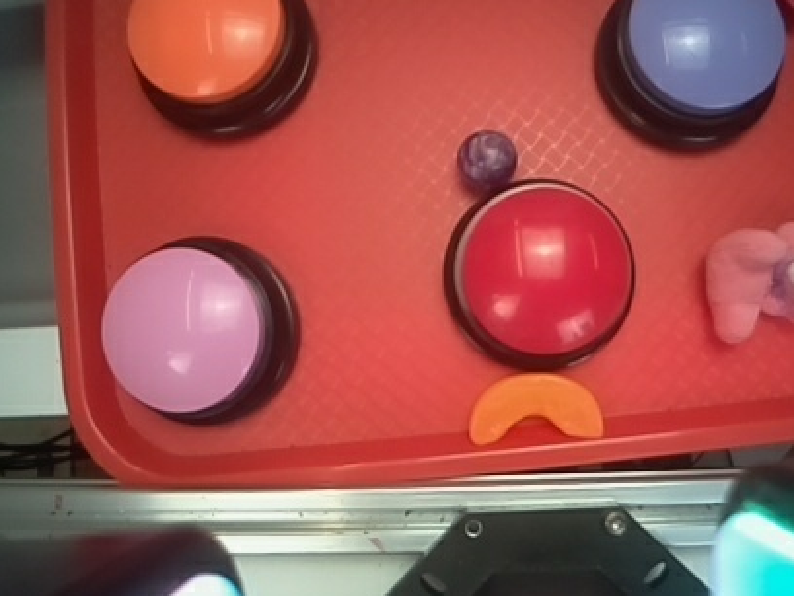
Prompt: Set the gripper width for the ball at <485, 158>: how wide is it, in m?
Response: about 0.026 meters

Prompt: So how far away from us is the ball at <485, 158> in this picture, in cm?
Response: about 27.7 centimeters

